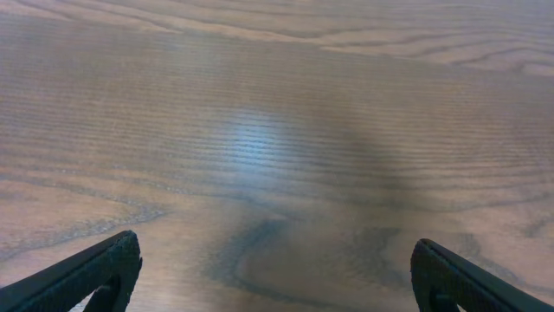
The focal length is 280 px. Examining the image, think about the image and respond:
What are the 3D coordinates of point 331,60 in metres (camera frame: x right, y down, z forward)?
(0.056, -0.093, 0.277)

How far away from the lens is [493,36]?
1.061 ft

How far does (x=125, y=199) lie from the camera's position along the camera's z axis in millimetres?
189

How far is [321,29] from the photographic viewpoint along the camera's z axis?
29.8 centimetres

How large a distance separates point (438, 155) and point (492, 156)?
0.050m

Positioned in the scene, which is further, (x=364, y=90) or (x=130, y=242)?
(x=364, y=90)

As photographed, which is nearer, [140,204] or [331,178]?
[140,204]

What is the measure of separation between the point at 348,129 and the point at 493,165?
4.94 inches

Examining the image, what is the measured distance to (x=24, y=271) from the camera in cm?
16.2

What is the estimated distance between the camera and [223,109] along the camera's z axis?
0.234 meters

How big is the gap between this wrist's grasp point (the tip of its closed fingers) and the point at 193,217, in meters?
0.108

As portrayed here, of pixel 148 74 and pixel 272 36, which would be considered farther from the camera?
pixel 272 36

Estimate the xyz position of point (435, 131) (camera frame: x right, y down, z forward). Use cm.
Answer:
(14.2, -2.1, 24.5)

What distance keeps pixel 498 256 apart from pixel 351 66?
0.640 ft

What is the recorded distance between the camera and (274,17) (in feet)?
0.982

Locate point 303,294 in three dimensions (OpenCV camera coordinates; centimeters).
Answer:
(1.8, 8.5, 17.2)

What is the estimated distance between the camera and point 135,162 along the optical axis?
0.203m

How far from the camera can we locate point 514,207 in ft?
0.706

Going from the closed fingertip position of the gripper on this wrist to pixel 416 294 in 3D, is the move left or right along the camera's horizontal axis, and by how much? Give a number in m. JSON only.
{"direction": "right", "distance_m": 0.047}

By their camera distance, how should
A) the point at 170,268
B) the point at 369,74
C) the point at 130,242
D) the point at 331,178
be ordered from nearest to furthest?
the point at 130,242 → the point at 170,268 → the point at 331,178 → the point at 369,74

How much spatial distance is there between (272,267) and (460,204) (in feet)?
0.497

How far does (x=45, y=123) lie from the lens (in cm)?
21.1

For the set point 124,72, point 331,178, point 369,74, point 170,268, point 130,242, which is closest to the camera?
point 130,242

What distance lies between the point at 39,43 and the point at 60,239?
0.187m

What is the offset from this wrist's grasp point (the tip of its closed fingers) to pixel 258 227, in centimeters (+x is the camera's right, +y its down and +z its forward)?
(-1.1, 1.4, 9.4)

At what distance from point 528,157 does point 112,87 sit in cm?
36.1

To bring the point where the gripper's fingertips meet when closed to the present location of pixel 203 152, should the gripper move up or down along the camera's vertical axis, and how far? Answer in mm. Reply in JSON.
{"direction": "up", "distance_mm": 36}
